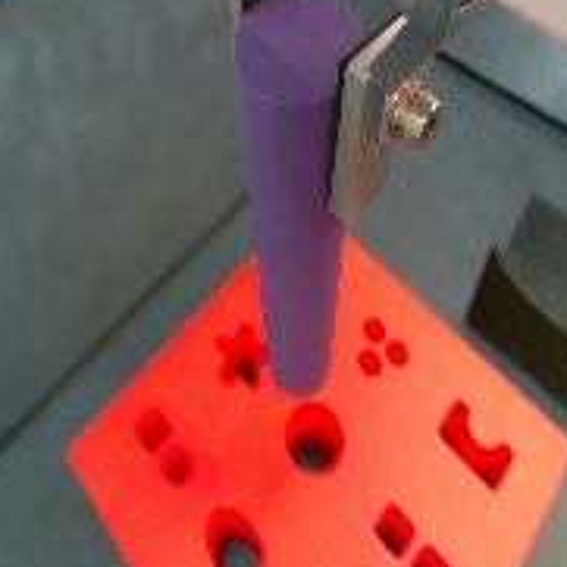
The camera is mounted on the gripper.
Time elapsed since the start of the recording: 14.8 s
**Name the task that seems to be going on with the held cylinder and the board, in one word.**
Insertion

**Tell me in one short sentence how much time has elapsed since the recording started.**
14.8 seconds have elapsed since the recording started.

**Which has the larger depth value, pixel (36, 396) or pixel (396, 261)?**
pixel (396, 261)

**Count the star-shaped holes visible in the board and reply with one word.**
One

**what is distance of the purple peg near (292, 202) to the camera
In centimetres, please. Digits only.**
14.4

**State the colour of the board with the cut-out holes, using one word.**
Red

